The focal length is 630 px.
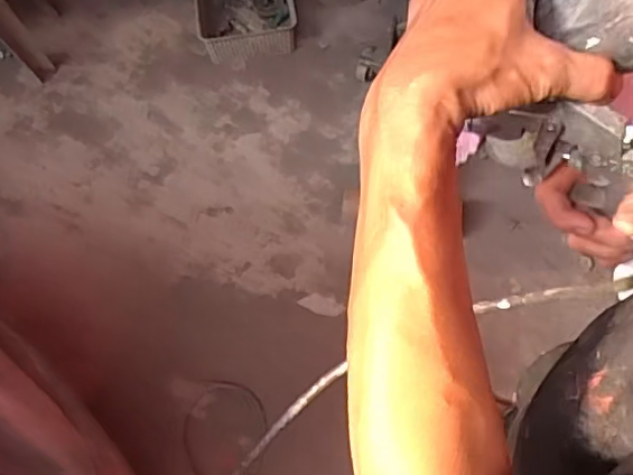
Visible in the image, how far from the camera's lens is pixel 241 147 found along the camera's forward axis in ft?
5.133

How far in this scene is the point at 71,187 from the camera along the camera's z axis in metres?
1.521

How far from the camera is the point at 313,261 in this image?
4.680 ft

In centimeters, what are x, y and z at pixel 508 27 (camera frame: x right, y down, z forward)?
(9.2, -10.1, 30.2)

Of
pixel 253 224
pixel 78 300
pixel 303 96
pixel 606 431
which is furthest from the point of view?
pixel 303 96

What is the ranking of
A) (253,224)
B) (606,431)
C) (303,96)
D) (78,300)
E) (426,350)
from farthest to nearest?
(303,96) → (253,224) → (78,300) → (606,431) → (426,350)

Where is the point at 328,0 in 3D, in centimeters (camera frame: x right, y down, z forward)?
(3.5, -64.3, 173.3)

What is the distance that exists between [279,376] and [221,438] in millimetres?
166

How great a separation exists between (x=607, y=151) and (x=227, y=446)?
41.59 inches

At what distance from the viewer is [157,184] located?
1.529 meters

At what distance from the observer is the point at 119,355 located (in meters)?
1.294

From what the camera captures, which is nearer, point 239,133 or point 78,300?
point 78,300

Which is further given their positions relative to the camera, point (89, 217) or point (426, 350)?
point (89, 217)

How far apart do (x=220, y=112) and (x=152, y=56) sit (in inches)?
10.05

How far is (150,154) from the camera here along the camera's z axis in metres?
1.565

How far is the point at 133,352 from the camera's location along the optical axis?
4.279 feet

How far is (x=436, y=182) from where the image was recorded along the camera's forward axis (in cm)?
29.1

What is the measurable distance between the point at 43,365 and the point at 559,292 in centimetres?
78.8

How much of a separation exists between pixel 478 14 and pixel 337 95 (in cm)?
137.0

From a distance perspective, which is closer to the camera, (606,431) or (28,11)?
(606,431)

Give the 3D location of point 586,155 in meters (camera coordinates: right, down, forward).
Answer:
(0.157, -0.048, 0.362)

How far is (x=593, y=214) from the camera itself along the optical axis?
1.358 feet

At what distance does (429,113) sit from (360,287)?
0.088 metres
